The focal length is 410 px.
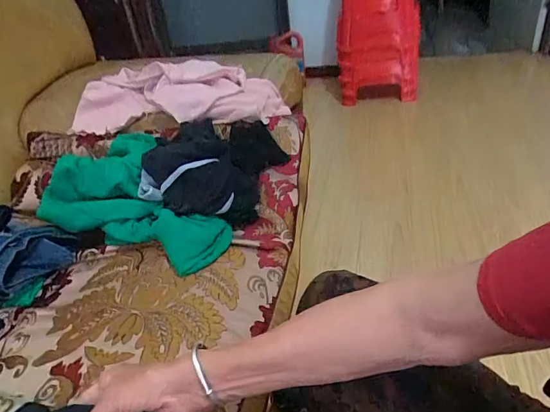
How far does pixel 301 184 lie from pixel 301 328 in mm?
376

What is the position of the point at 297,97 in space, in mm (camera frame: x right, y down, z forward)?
(70, -342, 1296)

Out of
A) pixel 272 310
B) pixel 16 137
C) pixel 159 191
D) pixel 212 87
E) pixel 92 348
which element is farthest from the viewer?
pixel 16 137

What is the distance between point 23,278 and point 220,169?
1.089ft

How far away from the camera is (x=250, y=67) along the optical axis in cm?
112.7

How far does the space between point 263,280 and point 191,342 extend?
0.470 feet

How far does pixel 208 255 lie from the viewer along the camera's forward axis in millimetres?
590

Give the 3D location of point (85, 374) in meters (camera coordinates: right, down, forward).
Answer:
(-0.207, 0.185, 0.450)

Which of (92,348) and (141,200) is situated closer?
(92,348)

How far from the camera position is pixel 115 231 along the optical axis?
0.634 metres

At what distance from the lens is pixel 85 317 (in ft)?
1.721

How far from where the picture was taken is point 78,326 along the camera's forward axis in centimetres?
51.4

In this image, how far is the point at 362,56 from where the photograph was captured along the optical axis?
8.775 feet

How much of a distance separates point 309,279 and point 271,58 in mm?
765

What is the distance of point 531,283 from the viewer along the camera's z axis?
11.15 inches

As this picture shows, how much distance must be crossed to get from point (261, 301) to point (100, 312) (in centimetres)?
20.9

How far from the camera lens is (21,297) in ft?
1.981

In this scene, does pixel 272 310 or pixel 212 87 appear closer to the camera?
pixel 272 310

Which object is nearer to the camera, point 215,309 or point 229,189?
point 215,309

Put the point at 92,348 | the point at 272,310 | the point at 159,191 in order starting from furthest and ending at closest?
the point at 159,191, the point at 272,310, the point at 92,348

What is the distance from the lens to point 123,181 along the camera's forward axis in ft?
2.123

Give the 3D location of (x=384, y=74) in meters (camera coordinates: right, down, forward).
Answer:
(0.729, -0.874, 2.731)

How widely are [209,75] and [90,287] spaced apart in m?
0.490
